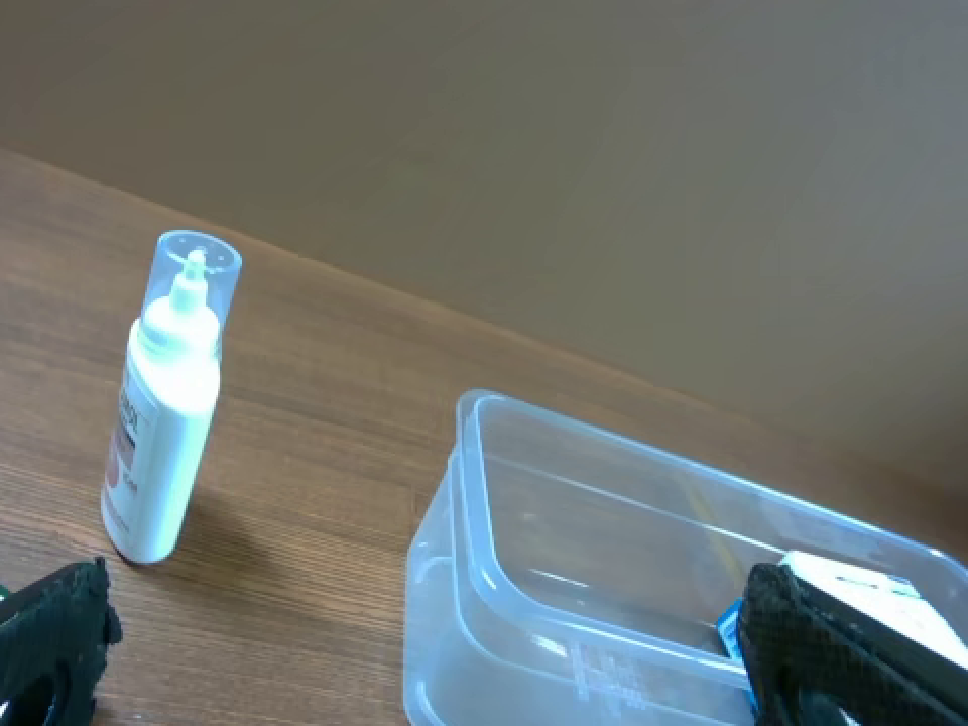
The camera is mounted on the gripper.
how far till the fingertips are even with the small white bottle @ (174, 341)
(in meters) 0.145 meters in the pointing direction.
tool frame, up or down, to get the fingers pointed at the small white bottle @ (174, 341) The gripper should go down.
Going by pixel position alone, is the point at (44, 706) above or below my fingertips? The point at (44, 706) appears below the fingertips in the photo.
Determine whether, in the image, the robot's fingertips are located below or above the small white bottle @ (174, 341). In the image, the robot's fingertips are below the small white bottle @ (174, 341).
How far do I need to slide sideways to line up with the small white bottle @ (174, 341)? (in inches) Looks like 3.6 inches left.
